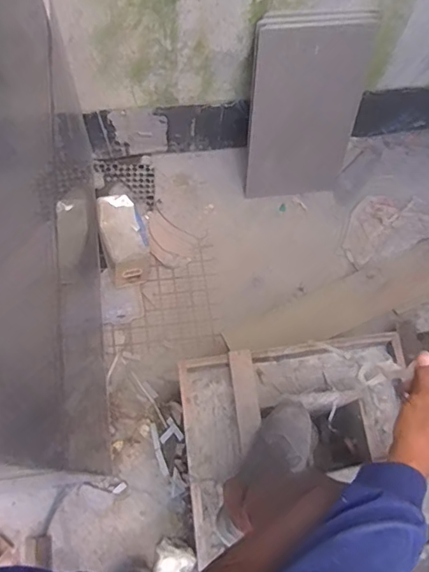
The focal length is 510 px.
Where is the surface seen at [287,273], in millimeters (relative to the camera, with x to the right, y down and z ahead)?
(237, -39, 1633)

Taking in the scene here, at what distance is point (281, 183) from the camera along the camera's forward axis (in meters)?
1.684

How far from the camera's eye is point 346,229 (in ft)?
5.548

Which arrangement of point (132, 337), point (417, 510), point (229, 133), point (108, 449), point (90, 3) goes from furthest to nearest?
point (229, 133) > point (132, 337) > point (108, 449) > point (90, 3) > point (417, 510)

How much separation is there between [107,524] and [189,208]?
0.992 metres

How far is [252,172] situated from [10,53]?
2.500 ft

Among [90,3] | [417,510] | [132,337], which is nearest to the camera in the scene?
[417,510]

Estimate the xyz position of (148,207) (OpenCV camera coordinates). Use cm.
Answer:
(-22.3, -26.4, 169.9)

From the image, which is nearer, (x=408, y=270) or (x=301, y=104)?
(x=301, y=104)

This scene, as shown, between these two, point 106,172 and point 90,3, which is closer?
point 90,3

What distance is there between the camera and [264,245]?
166.4cm

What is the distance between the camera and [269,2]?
1.261 metres

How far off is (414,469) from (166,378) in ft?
3.366

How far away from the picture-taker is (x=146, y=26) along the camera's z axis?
4.219 ft

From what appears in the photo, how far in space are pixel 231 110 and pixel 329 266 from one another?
0.595 metres

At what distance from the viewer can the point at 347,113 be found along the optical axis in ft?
4.916

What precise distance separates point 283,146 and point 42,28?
74.8cm

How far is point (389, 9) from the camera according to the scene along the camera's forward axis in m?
1.322

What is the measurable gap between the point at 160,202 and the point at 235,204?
0.839ft

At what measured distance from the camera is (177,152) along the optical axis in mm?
1771

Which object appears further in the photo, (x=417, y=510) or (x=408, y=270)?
(x=408, y=270)

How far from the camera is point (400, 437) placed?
563 millimetres

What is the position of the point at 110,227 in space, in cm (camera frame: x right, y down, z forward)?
(-31.1, -17.6, 151.8)
